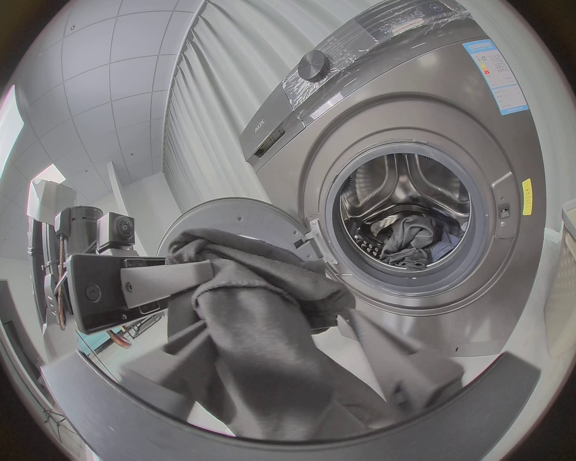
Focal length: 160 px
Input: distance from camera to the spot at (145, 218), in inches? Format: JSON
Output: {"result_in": 112.0}
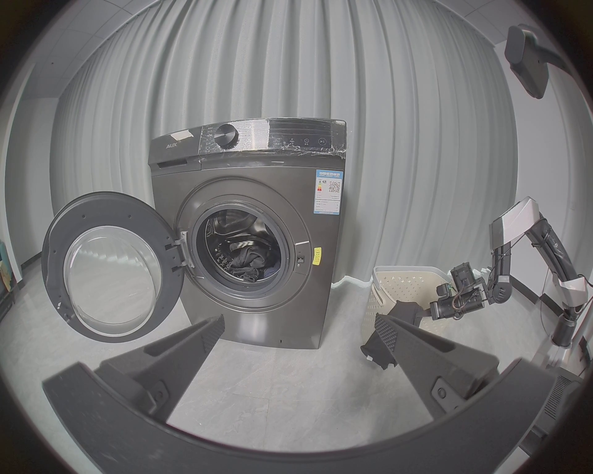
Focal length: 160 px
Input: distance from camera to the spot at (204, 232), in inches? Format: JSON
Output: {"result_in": 19.8}
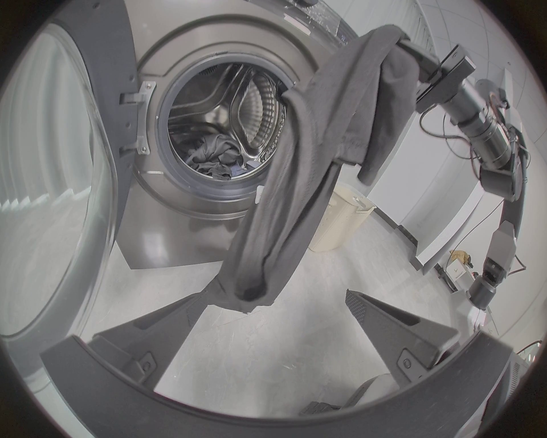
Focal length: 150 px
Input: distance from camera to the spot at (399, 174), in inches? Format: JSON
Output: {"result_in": 69.1}
